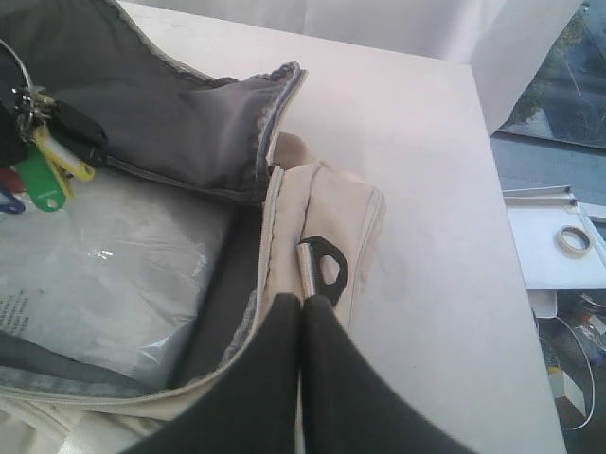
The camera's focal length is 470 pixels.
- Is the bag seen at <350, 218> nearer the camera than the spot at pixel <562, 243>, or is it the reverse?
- The bag seen at <350, 218>, I think.
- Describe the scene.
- A dark grey fabric bag or pouch with a beige inner side lies on a white table, with clear plastic inside it. Colourful tags in green, yellow and blue hang at the left, and a dark gripper reaches in from the bottom. To the right, beyond the table, are a light-coloured surface with a ring-shaped roll on it and some cables.
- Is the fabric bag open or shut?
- Open
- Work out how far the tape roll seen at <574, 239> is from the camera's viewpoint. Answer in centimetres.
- Its depth is about 129.1 cm.
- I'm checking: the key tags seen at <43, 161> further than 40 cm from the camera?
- No
